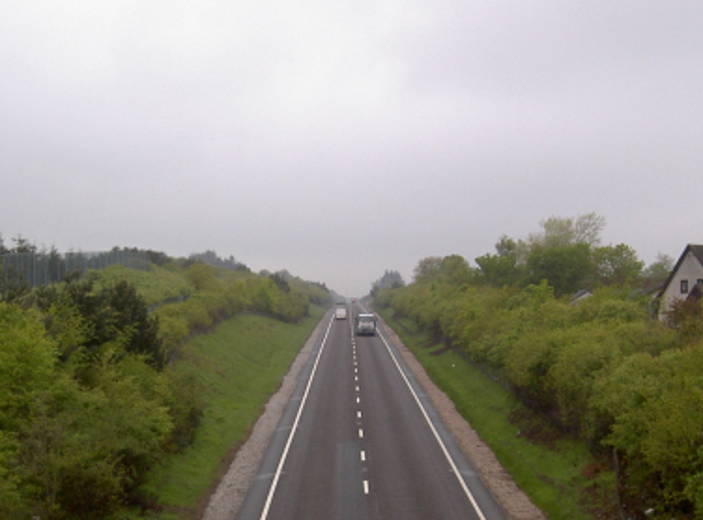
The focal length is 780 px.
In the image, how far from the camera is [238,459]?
28678mm

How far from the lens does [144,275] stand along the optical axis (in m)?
62.7

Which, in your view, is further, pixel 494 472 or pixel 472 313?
pixel 472 313

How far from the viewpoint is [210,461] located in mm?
27908

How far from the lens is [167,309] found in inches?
1888

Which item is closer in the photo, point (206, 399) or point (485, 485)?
point (485, 485)

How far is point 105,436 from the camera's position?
20.9m

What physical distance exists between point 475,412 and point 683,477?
20340 mm

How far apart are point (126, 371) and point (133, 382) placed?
1366 millimetres

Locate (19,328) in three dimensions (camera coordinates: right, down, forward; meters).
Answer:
(-9.39, 1.95, 21.84)

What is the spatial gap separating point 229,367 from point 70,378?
87.3 feet

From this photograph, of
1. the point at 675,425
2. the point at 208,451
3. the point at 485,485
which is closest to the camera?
the point at 675,425

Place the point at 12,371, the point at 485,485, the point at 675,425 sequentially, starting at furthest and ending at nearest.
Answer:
the point at 485,485
the point at 12,371
the point at 675,425

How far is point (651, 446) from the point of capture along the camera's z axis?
17.4 meters

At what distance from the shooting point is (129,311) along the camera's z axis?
29474mm

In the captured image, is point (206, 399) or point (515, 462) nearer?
point (515, 462)

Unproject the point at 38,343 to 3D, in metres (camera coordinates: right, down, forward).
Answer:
(-8.61, 2.30, 21.21)

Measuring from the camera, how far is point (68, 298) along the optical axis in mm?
26942

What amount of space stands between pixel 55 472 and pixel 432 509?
10.3m

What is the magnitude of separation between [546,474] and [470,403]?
46.3 feet

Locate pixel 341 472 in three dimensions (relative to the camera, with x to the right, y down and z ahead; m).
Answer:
(-0.35, 7.24, 26.12)

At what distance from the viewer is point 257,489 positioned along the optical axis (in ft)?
80.5

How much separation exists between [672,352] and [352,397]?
69.2 ft
